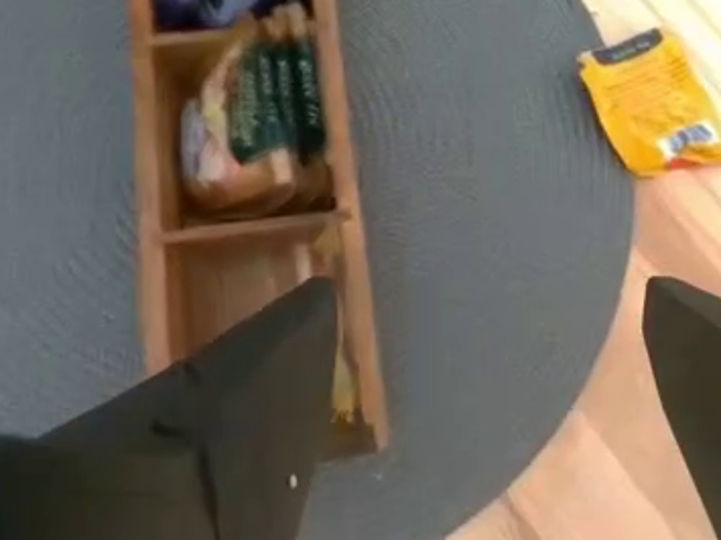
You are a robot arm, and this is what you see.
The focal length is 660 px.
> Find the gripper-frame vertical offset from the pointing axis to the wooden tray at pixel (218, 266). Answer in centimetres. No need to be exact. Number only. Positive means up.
-7
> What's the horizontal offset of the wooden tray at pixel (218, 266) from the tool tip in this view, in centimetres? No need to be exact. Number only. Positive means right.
-10
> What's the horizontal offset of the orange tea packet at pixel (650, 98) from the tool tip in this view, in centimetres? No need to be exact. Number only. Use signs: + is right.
9
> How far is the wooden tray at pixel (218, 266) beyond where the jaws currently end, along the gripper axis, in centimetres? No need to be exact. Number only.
15
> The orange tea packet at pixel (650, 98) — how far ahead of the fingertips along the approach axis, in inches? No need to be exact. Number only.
8
